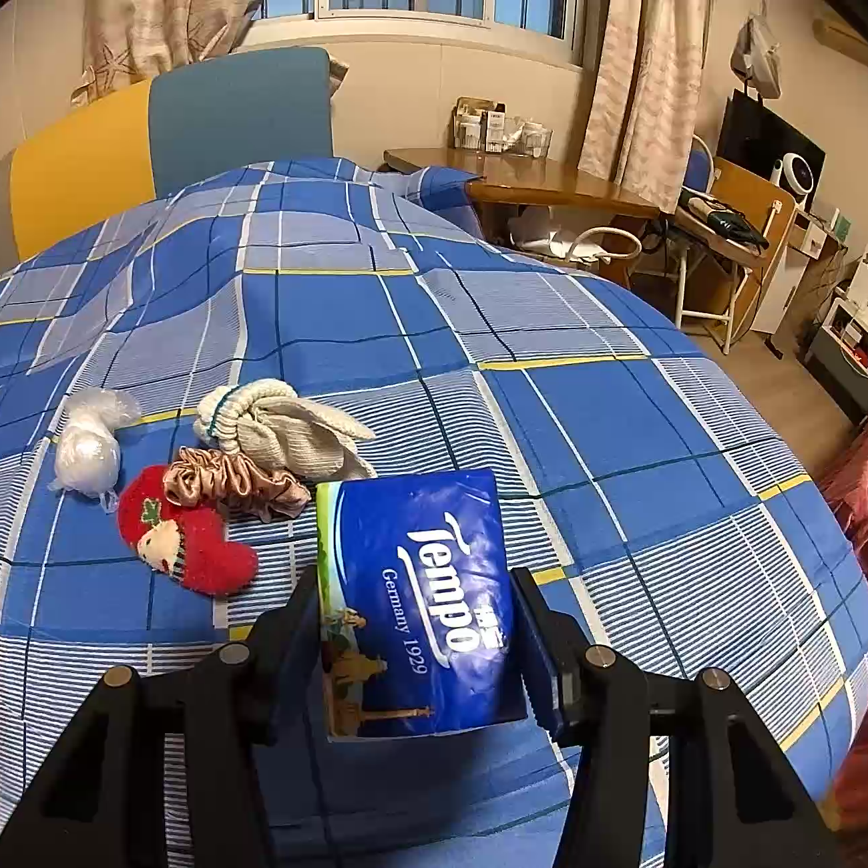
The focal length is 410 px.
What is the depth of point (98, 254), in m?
0.478
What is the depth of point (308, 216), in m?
0.410
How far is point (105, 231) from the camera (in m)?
0.504
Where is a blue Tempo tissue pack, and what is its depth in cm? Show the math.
Location: (412, 565)
Edges: (321, 614), (511, 595)
Size in the image = √((511 − 321)² + (614 − 595)²) = 191 px
Real size ≈ 4.8 cm
Distance = focal length × real size / size in the image = 410 × 4.8 / 191 = 10.3 cm
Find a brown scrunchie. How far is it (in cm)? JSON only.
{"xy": [201, 474], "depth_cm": 15.9}
